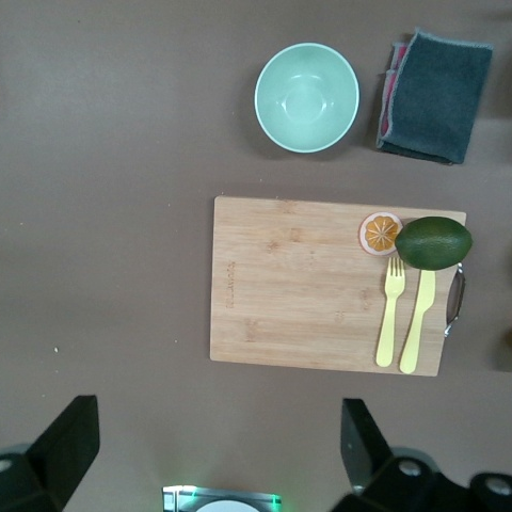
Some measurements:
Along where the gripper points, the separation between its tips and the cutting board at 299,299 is 40.6 centimeters.
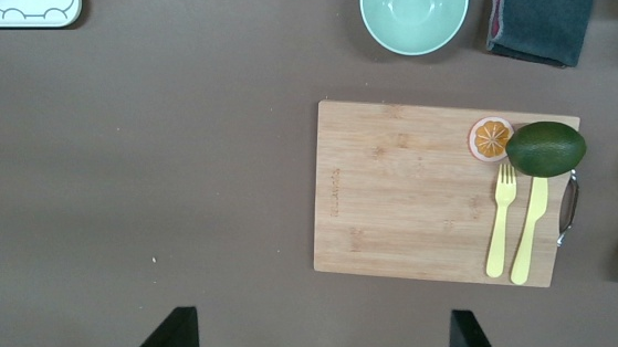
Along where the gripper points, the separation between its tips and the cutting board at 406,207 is 40.5 centimeters.
